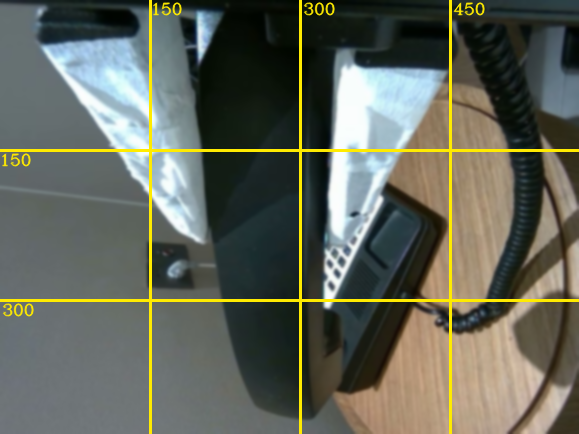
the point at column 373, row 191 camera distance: 91 millimetres
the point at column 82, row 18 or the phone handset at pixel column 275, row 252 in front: the point at column 82, row 18
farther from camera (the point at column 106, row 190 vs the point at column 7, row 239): the point at column 106, row 190
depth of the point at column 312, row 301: 113 millimetres
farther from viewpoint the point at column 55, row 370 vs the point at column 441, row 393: the point at column 55, row 370
